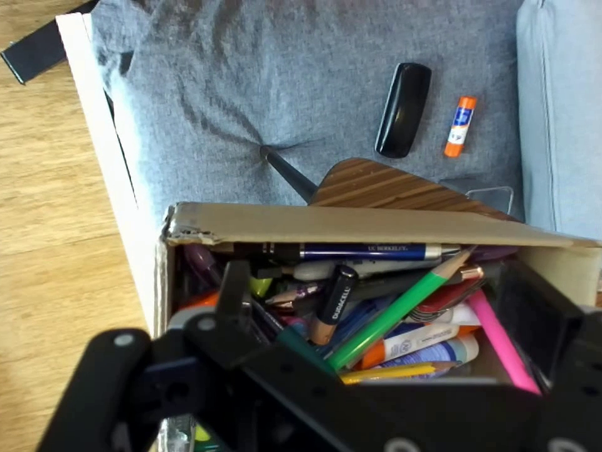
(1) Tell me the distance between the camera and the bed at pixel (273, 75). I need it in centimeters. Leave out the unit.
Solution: 74.9
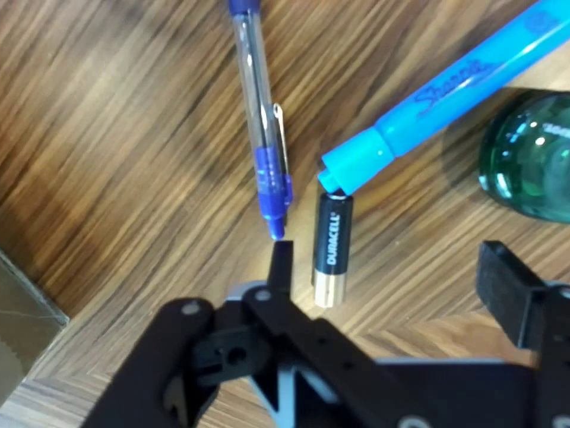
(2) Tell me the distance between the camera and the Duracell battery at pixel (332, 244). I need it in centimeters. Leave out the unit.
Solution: 18.1
